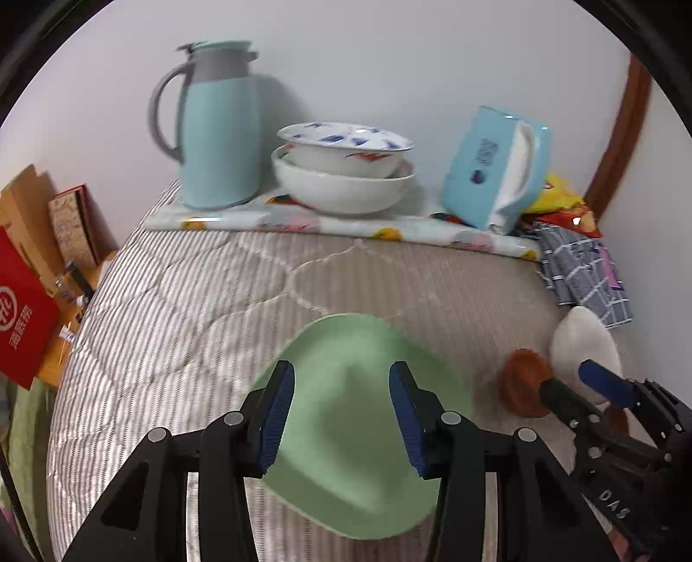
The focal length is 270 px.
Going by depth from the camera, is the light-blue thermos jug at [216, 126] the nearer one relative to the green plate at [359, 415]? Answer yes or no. No
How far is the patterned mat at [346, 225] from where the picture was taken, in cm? Its depth is about 31.1 cm.
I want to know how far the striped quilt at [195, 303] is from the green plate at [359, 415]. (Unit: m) Somewhere around 0.187 m.
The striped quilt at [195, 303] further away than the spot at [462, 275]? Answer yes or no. No
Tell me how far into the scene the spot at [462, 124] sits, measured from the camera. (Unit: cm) 37.0 cm from the camera.
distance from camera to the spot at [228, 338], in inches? The depth is 8.6 in.
